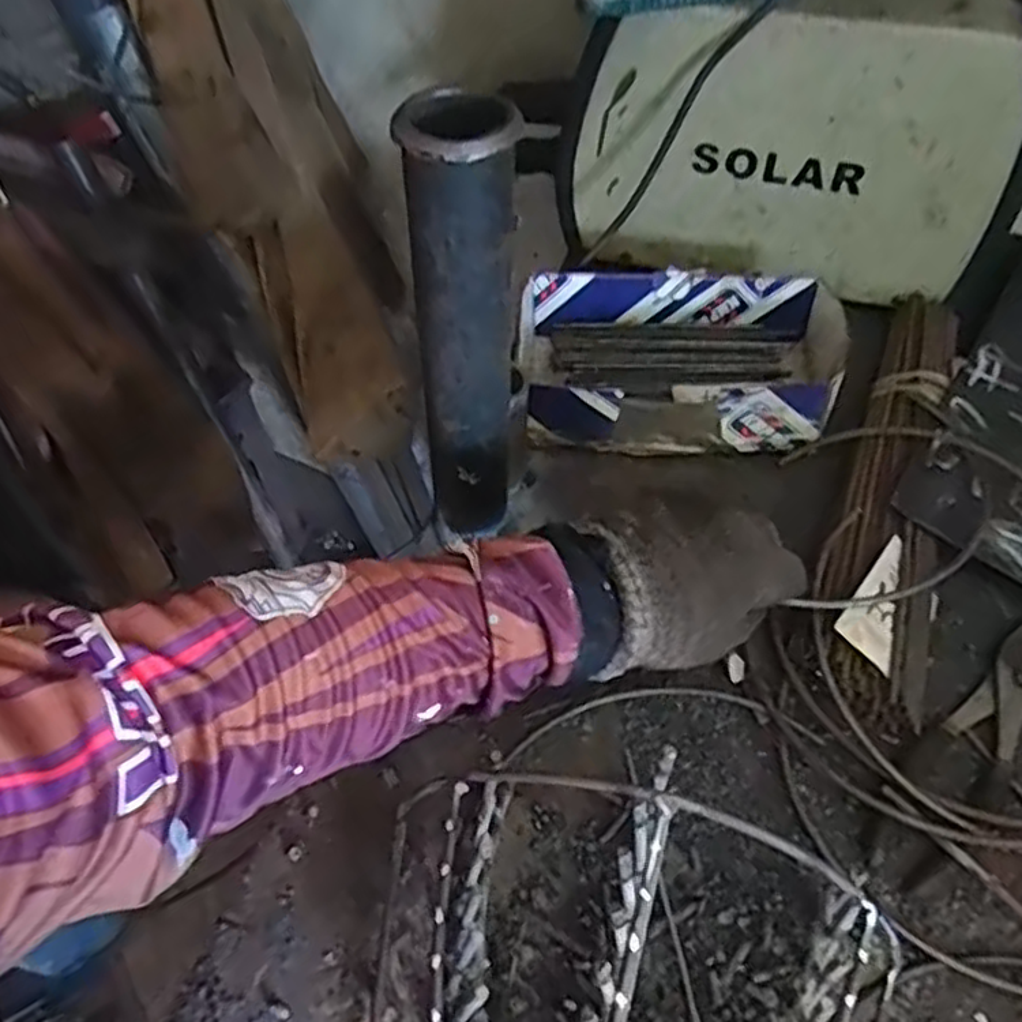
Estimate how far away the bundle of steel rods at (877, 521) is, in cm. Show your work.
Opposite edges: (934, 302), (868, 728)
Physical span ≈ 29.6 cm
Span in pixels = sqrt((934 - 868)^2 + (728 - 302)^2) = 431 px
Focal length ≈ 840 px
Distance from the camera = focal length * physical span / span in pixels = 840 * 29.6 / 431 = 57.7 cm
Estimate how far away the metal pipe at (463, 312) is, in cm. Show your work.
Opposite edges: (454, 90), (454, 532)
Physical span ≈ 23.8 cm
Span in pixels = 532 - 90 = 442 px
Distance from the camera = focal length * physical span / span in pixels = 840 * 23.8 / 442 = 45.2 cm
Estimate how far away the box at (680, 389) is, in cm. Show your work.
Opposite edges: (516, 362), (846, 362)
Physical span ≈ 25.3 cm
Span in pixels = 846 - 516 = 330 px
Distance from the camera = focal length * physical span / span in pixels = 840 * 25.3 / 330 = 64.4 cm
